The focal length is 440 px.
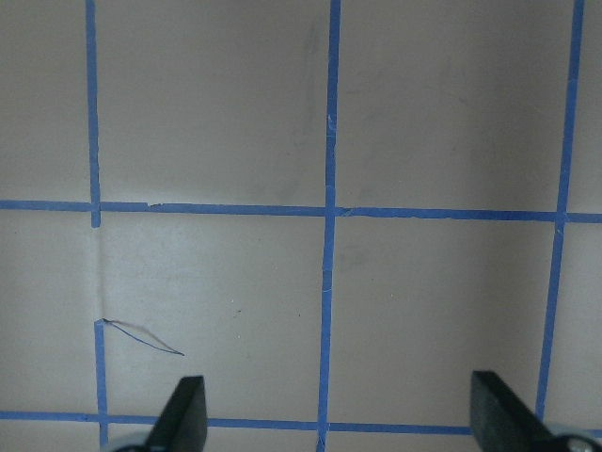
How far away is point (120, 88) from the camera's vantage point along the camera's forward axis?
1.448 feet

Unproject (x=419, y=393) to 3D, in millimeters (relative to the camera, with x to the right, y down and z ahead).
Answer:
(127, 183, 480)

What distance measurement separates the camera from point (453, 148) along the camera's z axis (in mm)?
445

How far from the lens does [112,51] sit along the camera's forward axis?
1.433 ft

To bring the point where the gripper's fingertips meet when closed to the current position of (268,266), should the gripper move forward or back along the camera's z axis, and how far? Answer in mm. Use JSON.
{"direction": "forward", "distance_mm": 304}

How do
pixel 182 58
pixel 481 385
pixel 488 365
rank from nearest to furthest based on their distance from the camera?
1. pixel 481 385
2. pixel 182 58
3. pixel 488 365

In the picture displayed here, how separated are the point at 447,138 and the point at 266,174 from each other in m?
0.19

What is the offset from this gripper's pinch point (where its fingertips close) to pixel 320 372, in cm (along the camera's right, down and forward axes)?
(0.7, 10.2, 31.8)

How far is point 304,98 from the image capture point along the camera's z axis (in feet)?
1.44

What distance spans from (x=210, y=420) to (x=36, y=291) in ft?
0.78

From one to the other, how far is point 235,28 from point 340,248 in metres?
0.24

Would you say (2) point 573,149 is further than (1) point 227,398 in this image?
No

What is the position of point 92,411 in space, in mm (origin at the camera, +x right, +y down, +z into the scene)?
(-236, 207, 489)

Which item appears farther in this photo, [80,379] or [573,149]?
[80,379]

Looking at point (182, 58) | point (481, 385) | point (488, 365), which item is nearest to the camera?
point (481, 385)

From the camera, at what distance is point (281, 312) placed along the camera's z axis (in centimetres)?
47.0

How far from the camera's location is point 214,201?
455 millimetres

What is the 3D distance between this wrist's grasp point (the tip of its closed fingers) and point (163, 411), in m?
0.06

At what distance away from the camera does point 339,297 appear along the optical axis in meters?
0.47

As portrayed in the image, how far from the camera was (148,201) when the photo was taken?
0.46 m

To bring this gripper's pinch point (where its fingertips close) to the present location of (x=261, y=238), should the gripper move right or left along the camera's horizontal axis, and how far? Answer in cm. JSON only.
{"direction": "left", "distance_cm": 5.6}

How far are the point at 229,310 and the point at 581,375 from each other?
390mm

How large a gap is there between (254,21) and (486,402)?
0.41m

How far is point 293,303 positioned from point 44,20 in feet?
1.25

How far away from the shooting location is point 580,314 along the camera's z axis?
1.529ft

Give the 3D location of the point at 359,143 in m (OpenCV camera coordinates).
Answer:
(0.058, -0.084, 0.445)
